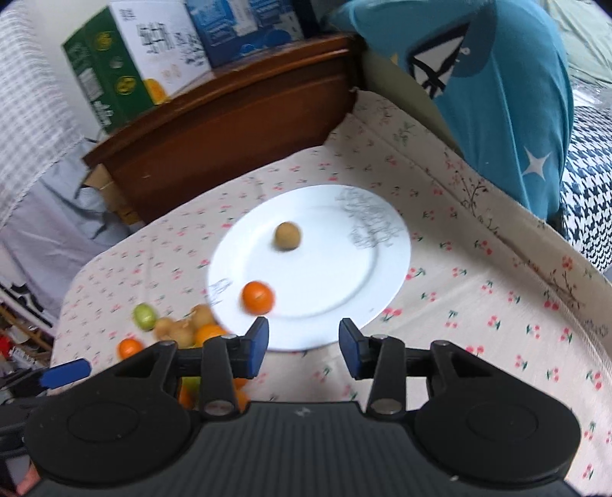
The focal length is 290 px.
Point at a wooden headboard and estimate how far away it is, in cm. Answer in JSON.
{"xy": [271, 106], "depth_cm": 38.7}
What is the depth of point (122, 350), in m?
0.242
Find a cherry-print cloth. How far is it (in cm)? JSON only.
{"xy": [493, 283], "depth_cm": 20.2}
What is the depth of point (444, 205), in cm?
25.6
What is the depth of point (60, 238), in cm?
51.4
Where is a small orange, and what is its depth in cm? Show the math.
Pixel: (258, 297)
Endpoints: (241, 298), (274, 298)
Span in pixels = 274 - 241 = 33 px
Physical span ≈ 2.9 cm
Depth = focal length · physical span / span in pixels = 290 · 2.9 / 33 = 25.5 cm
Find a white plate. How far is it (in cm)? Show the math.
Pixel: (349, 264)
Endpoints: (217, 317), (400, 216)
Span in pixels = √((400 - 217)² + (317 - 216)²) = 209 px
Physical span ≈ 20.2 cm
Depth = focal length · physical span / span in pixels = 290 · 20.2 / 209 = 28.0 cm
